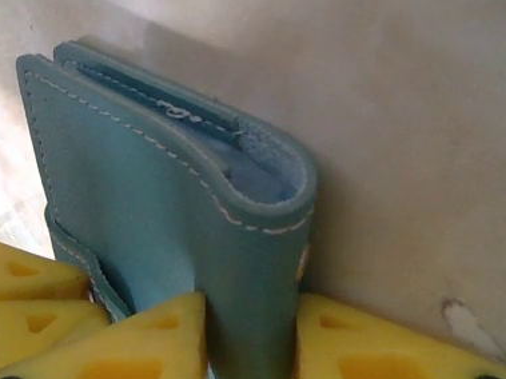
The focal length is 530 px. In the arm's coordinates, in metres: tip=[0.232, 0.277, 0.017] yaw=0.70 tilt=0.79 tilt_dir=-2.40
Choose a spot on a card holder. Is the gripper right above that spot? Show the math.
Card holder: pixel (184, 198)
Going straight down, the gripper lands at: (282, 297)
Offset right in the picture ~ -0.007 m
Offset up in the picture ~ 0.028 m
Picture right, in the arm's axes = (cos(yaw), sin(yaw)) = (cos(0.70), sin(0.70)) = (0.765, 0.644)
Picture up, in the arm's axes = (-sin(yaw), cos(yaw)) = (-0.644, 0.765)
Move = offset right * picture right + offset up * picture up = -0.007 * (0.765, 0.644) + 0.028 * (-0.644, 0.765) = (-0.023, 0.017) m
Target = tip + move = (0.232, 0.277) + (-0.023, 0.017) = (0.209, 0.294) m
Distance to move = sqrt((-0.023)**2 + 0.017**2) = 0.029 m
Lined up (within 0.02 m)? 0.029 >= 0.02, so no
